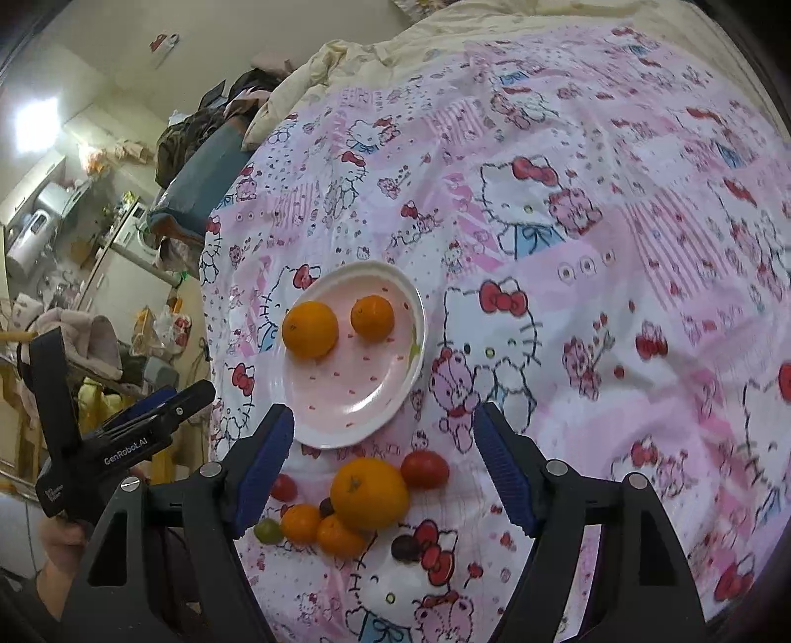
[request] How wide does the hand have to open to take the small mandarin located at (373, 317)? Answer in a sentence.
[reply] A gripper closing on the small mandarin located at (373, 317) needs an opening of about 43 mm.
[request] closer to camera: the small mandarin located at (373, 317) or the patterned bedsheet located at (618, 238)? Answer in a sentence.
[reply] Between the patterned bedsheet located at (618, 238) and the small mandarin located at (373, 317), the nearer to the camera turns out to be the patterned bedsheet.
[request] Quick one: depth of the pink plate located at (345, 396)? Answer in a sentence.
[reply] By my estimate, the pink plate located at (345, 396) is 301 mm from the camera.
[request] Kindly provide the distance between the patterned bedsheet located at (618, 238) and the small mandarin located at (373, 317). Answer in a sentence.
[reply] The actual distance between the patterned bedsheet located at (618, 238) and the small mandarin located at (373, 317) is close to 235 mm.
